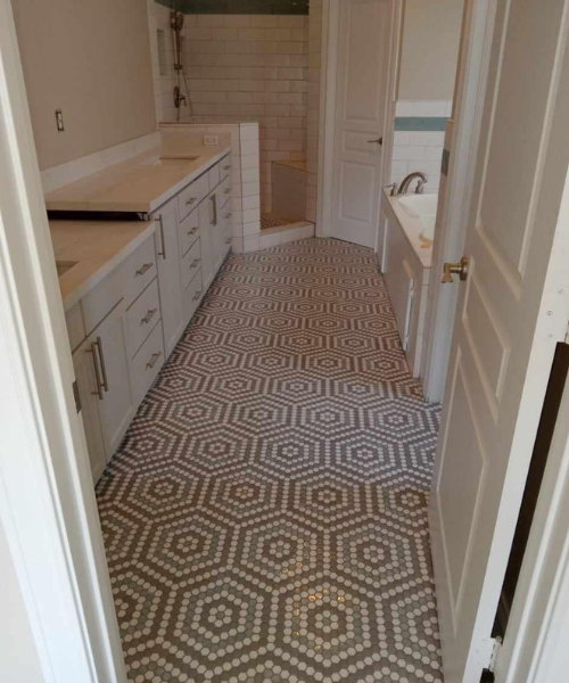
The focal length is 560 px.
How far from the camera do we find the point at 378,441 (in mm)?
2375

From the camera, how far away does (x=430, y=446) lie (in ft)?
7.68

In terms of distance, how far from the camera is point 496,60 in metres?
1.29

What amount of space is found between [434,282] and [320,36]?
3182 millimetres

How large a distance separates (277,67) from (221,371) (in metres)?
4.28

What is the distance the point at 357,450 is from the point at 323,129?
3.53 metres

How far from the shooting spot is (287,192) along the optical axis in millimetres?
6008

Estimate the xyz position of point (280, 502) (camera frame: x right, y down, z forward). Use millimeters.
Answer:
(-14, 585, 2031)

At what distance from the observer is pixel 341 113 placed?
4852 mm

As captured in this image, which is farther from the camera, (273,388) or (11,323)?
(273,388)

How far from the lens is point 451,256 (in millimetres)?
2311

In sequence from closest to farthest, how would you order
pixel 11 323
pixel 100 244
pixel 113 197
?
pixel 11 323
pixel 100 244
pixel 113 197

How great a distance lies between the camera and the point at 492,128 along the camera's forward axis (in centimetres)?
131

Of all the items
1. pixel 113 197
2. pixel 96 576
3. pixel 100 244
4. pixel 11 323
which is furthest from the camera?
pixel 113 197

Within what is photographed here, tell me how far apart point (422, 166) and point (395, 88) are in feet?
2.06

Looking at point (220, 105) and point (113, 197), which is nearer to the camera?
point (113, 197)

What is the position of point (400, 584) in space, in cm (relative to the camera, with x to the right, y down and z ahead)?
(35, 74, 170)

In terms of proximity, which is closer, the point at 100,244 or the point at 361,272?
the point at 100,244

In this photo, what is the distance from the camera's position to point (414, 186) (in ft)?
14.4

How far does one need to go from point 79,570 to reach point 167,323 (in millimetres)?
2112

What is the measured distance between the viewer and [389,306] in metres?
3.80

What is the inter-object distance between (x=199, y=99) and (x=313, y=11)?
1.72m

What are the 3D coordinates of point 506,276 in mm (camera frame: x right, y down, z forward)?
(434, -128, 1089)
